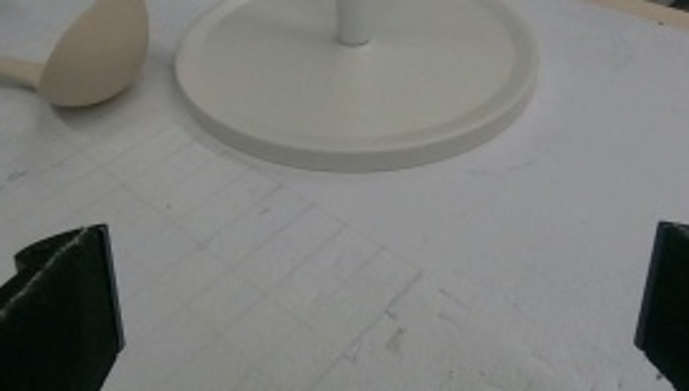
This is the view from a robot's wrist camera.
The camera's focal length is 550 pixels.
Query: Estimate the true distance between the spot at pixel <447, 303> and the spot at pixel <309, 271>. Report lengths in centimeters.
Result: Approx. 5.5 centimeters.
Query: Of the spot at pixel <447, 303> and the spoon bowl at <87, 44>, is the latter farther from the camera? True or false?
Result: True.
Query: I need to know which of the spot at pixel <670, 92> and the spot at pixel <511, 213> is farther from the camera.
Result: The spot at pixel <670, 92>.
Query: Is the camera closer to the spot at pixel <299, 49> than to the spot at pixel <309, 271>? True or false?
Result: False.
Query: How far back from the lens is the spot at pixel <397, 266> (centimeters)?
Result: Approx. 21.7 centimeters.
